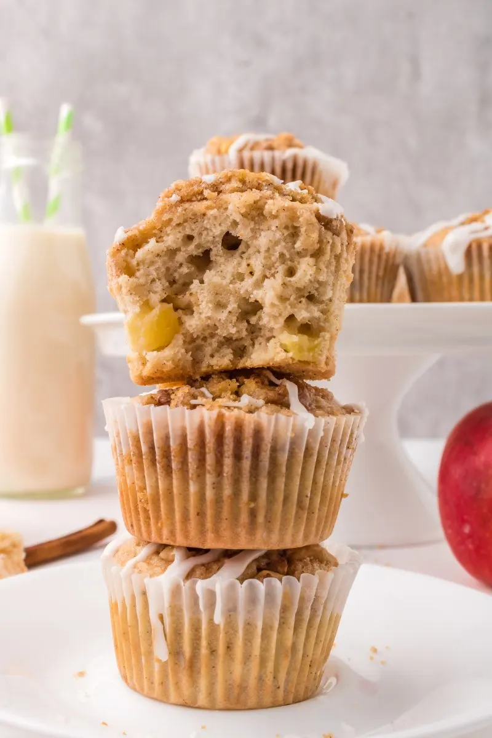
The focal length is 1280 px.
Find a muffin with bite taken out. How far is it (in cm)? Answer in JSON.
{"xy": [234, 278], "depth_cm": 32.6}
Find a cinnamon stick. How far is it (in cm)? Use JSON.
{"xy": [69, 543], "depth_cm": 44.8}
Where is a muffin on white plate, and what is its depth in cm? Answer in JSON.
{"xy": [226, 620], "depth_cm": 32.5}
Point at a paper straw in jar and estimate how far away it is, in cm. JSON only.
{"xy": [56, 158], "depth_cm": 54.7}
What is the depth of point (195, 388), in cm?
32.7
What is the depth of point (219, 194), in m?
0.33
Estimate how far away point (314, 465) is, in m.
0.33
